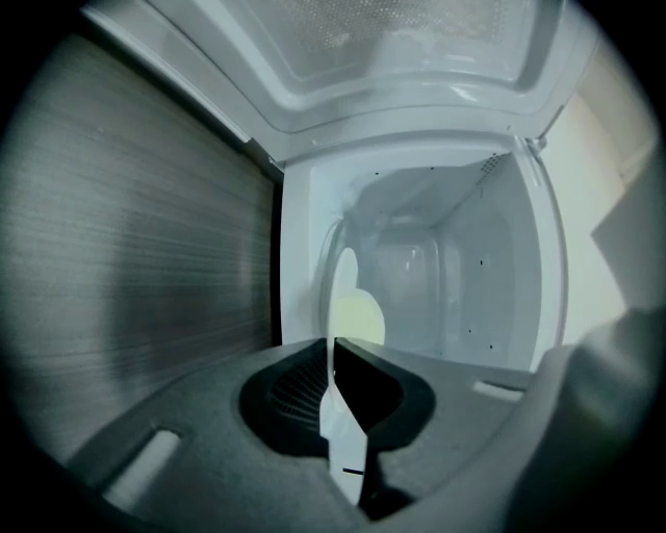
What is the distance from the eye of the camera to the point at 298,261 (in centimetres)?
12.5

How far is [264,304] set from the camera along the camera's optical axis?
0.134 meters

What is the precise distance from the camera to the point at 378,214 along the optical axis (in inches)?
10.82

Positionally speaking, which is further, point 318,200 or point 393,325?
point 393,325

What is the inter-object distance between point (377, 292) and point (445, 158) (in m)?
0.294

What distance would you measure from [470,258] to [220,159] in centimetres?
32.3

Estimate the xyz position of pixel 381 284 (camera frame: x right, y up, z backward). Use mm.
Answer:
(111, -46, -349)

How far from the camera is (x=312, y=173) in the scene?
0.126m

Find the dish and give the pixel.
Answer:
(343, 302)

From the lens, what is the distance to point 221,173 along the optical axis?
9.0cm

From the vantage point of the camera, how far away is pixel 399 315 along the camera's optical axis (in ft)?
1.100

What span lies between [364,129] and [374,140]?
11 mm

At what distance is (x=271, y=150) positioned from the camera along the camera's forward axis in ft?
0.353

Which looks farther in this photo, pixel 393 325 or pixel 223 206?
pixel 393 325

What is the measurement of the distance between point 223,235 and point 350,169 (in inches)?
4.64

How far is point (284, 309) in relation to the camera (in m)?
0.125

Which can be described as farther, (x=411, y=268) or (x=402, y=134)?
(x=411, y=268)

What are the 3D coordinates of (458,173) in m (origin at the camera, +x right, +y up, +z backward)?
(0.128, 0.094, -0.122)
